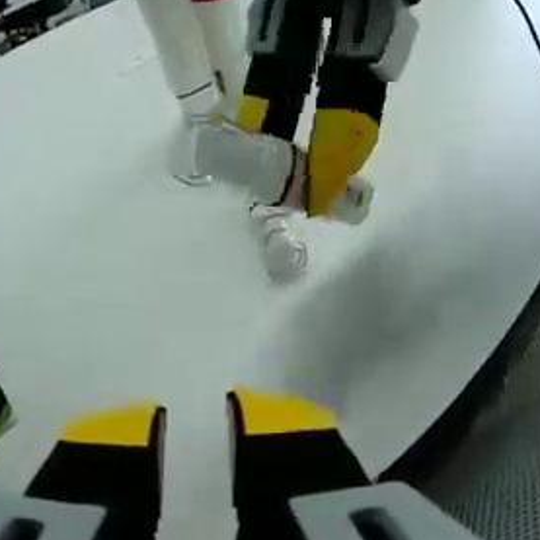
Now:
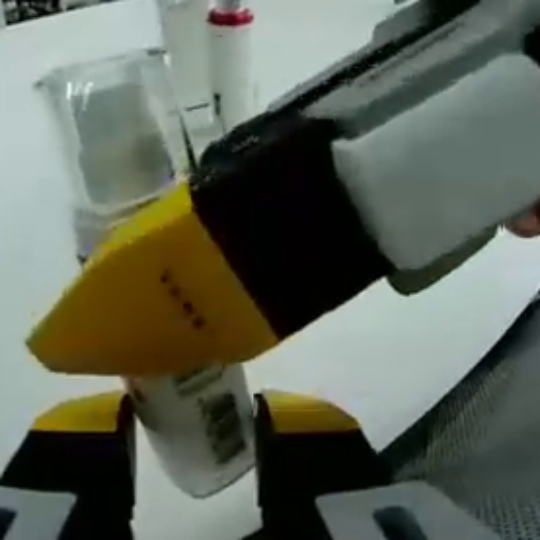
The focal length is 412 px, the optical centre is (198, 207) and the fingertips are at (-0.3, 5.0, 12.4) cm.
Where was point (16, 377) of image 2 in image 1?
[69, 396]
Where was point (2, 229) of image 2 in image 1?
[32, 253]
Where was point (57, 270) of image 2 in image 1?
[93, 282]
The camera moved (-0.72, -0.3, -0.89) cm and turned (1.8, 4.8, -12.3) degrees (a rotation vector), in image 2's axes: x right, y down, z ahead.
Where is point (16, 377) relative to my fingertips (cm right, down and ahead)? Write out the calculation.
In image 1: (69, 396)
Lens distortion: too large to triangulate
Depth ≈ 22.1 cm
Right of the camera ≈ -11.2 cm
Down from the camera ≈ 10.5 cm
Offset = (right, down, depth) - fingertips = (-11.2, 10.5, 22.1) - (-0.3, 5.0, 12.4) = (-10.9, 5.5, 9.7) cm
Is that point where the fingertips would close? no
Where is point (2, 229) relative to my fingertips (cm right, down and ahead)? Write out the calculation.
In image 1: (32, 253)
Lens distortion: too large to triangulate
Depth ≈ 32.7 cm
Right of the camera ≈ -16.8 cm
Down from the camera ≈ 1.9 cm
Offset = (right, down, depth) - fingertips = (-16.8, 1.9, 32.7) - (-0.3, 5.0, 12.4) = (-16.5, -3.1, 20.3) cm
Is that point where the fingertips would close? no
